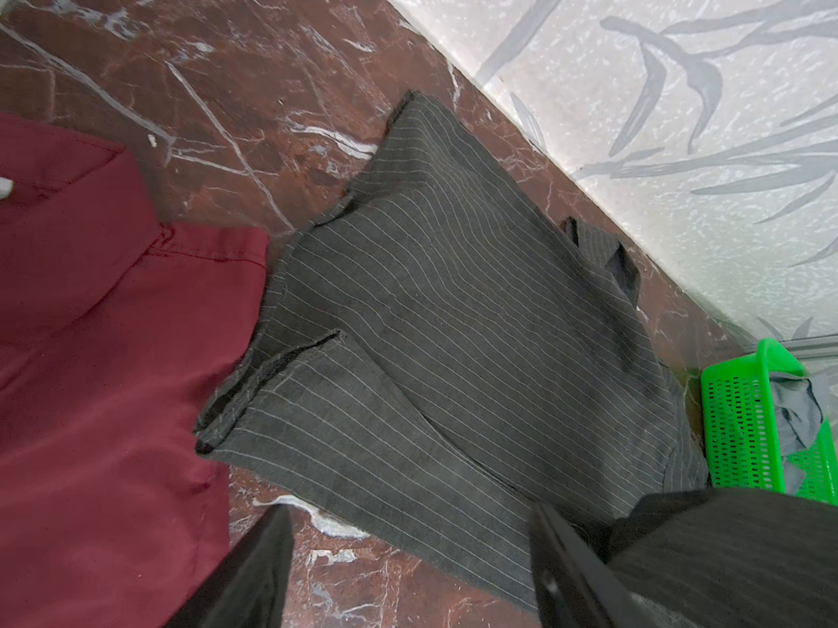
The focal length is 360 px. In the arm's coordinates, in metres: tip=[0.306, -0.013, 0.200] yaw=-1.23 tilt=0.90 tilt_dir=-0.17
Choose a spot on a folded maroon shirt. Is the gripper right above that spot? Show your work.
Folded maroon shirt: pixel (34, 359)
Where the gripper would land: (272, 474)
Gap right in the picture ≈ -0.117 m
Gap up in the picture ≈ 0.055 m
Picture right, in the arm's axes = (cos(yaw), sin(yaw)) = (cos(-1.23), sin(-1.23)) = (0.334, -0.942)
Picture up, in the arm's axes = (-sin(yaw), cos(yaw)) = (0.942, 0.334)
Move = gap right × picture right + gap up × picture up = -0.117 × (0.334, -0.942) + 0.055 × (0.942, 0.334) = (0.013, 0.129) m
Target = tip + move = (0.306, -0.013) + (0.013, 0.129) = (0.319, 0.116) m
Length of the move = √(0.013² + 0.129²) = 0.130 m
Lined up (within 0.02 m)? 0.130 ≥ 0.02, so no
